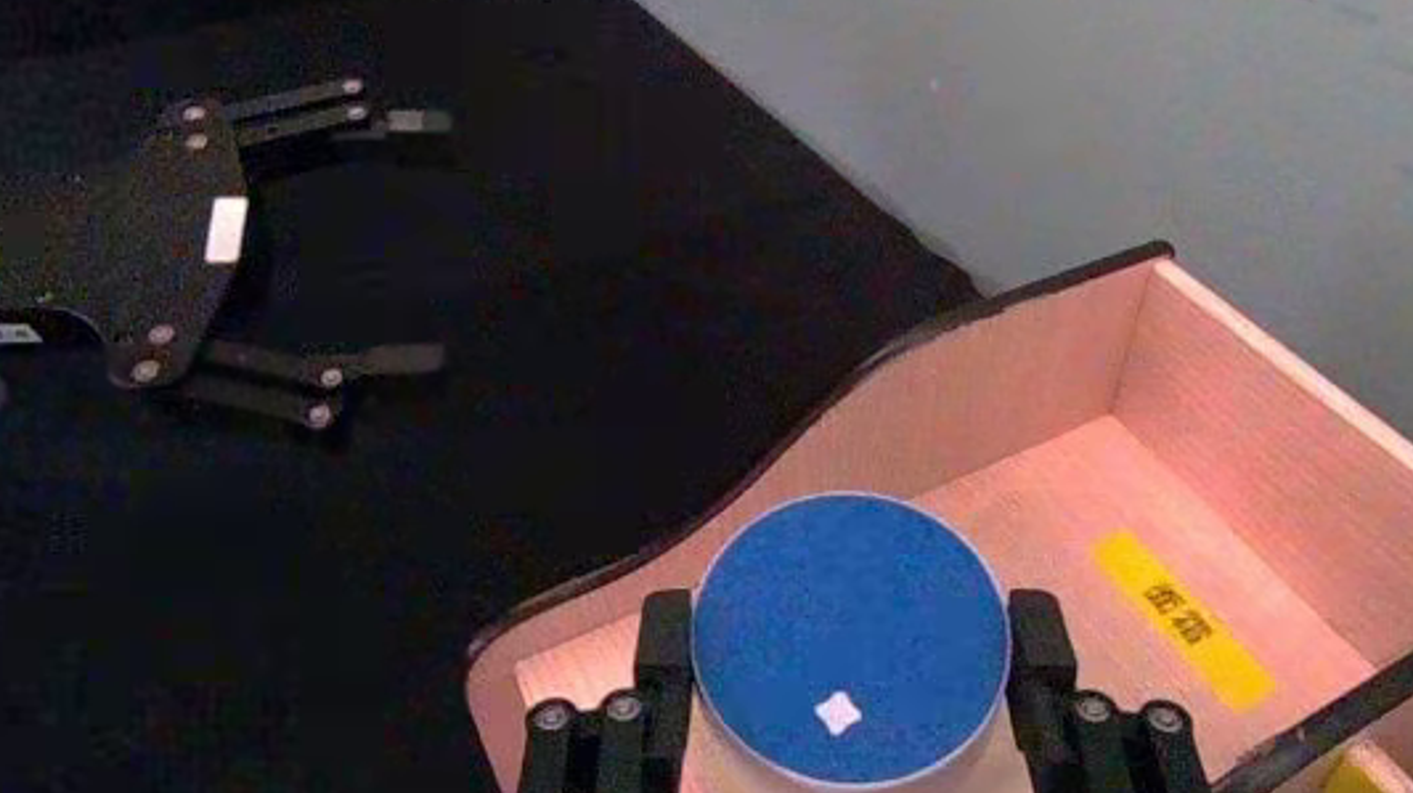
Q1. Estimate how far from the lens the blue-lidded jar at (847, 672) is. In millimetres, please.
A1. The camera is 151mm from the blue-lidded jar at (847, 672).

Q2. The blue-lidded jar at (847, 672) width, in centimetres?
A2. I'd put it at 4.7cm.

